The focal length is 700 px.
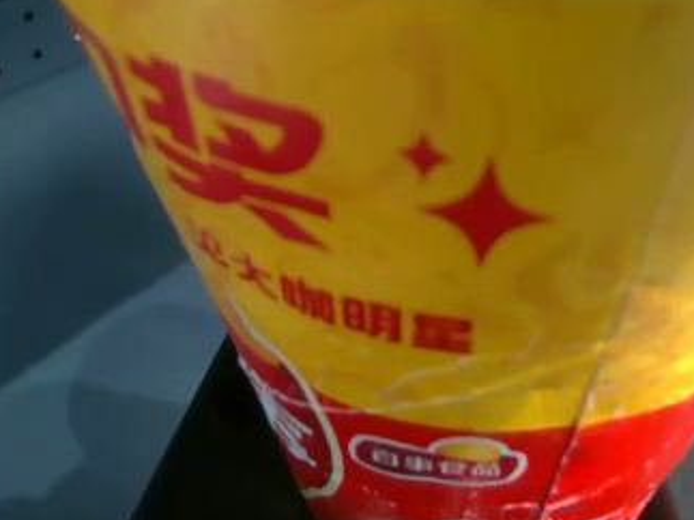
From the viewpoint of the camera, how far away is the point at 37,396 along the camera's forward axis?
0.893 ft

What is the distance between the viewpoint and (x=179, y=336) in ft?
0.984

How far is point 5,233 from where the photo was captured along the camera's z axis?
318mm

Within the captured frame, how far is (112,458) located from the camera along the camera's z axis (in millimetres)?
262

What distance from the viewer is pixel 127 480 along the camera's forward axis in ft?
0.846

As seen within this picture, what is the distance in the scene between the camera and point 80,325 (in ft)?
0.967

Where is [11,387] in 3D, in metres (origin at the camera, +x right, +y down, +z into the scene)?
(-0.124, 0.047, 0.272)

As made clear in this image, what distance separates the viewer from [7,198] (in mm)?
331

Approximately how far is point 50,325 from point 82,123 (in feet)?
0.412

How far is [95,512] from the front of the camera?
249mm

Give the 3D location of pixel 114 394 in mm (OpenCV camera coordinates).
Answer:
(-88, 51, 278)

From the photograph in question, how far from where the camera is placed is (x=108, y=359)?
0.943ft

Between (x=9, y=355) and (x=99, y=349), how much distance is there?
3.2 cm

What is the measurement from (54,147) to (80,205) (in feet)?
0.140

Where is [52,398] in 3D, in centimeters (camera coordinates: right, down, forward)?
(-10.9, 5.2, 27.2)
